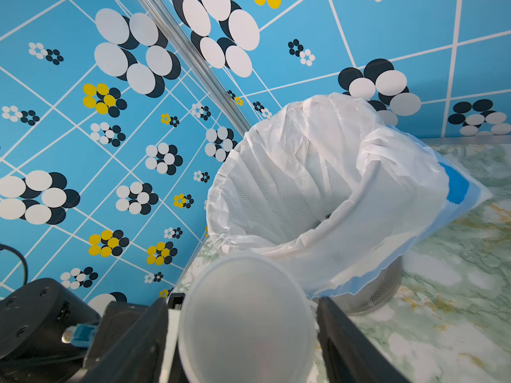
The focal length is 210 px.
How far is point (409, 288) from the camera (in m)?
0.337
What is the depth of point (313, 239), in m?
0.182
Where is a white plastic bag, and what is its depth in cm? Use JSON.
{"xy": [319, 162], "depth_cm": 37.3}
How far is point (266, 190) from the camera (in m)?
0.395
